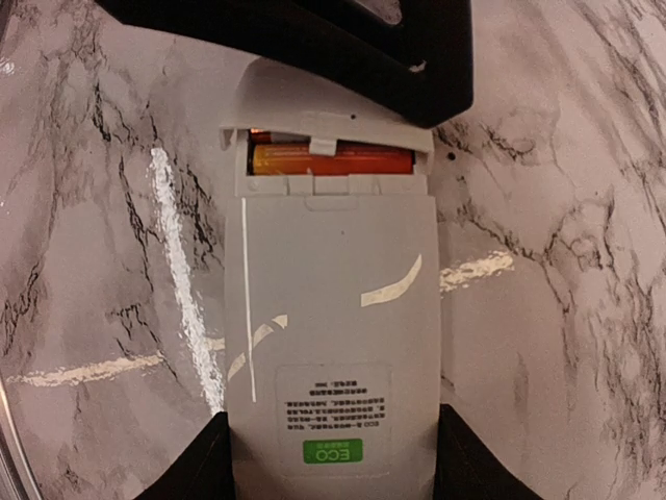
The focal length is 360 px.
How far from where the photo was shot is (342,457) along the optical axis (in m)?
0.079

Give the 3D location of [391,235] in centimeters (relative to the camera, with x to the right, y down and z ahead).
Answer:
(1.6, -0.3, 8.6)

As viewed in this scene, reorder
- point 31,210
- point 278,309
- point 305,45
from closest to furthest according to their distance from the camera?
1. point 305,45
2. point 278,309
3. point 31,210

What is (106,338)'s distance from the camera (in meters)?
0.100

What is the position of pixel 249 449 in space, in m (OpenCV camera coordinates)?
(-0.019, 0.051, 0.079)

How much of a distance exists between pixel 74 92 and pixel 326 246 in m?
0.124

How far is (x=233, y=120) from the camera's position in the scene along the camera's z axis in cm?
9.2

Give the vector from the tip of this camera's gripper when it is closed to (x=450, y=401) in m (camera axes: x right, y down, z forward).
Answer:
(0.035, -0.005, 0.004)

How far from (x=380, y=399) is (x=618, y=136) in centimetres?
14.1

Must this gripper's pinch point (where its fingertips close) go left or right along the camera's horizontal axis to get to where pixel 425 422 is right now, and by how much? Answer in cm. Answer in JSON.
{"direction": "right", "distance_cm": 2.3}

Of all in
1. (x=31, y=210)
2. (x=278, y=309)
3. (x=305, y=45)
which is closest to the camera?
(x=305, y=45)

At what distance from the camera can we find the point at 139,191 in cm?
10.7

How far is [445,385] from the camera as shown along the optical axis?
9.8cm

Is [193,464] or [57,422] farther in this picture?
[57,422]

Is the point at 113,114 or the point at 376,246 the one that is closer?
the point at 376,246

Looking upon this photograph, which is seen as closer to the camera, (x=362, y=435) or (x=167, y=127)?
(x=362, y=435)

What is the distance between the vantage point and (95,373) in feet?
0.322

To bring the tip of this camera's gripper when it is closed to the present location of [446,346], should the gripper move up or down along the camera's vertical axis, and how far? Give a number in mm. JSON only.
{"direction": "up", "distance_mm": 22}

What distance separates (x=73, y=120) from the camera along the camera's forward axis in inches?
4.37

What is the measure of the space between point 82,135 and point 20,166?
36 mm

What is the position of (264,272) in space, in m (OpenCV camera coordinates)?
(-0.014, 0.006, 0.085)

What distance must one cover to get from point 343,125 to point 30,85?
0.149m

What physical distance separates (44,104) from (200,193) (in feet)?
0.305

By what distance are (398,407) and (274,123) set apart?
0.079m

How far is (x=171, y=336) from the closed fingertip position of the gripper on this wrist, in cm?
5.5

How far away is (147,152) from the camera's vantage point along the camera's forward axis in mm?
109

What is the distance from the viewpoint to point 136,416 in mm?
96
